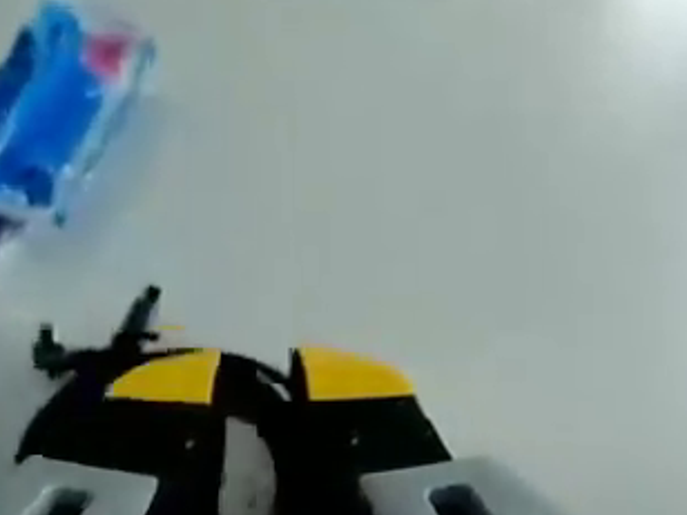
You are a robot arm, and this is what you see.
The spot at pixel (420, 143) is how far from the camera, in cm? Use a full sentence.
In camera coordinates, the spot at pixel (420, 143) has a depth of 24.4cm.
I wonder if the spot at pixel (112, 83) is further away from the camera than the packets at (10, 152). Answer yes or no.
Yes.
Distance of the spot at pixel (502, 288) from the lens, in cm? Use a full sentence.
From the viewpoint of this photo, the spot at pixel (502, 288) is 19.7cm away.
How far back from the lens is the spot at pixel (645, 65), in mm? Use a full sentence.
Along the camera's viewing axis, the spot at pixel (645, 65) is 304mm out.
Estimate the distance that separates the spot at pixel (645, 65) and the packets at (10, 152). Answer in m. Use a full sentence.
Measured in 3D, the distance from the spot at pixel (645, 65) to the packets at (10, 152) is 0.434m.
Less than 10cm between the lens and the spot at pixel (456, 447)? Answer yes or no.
No.
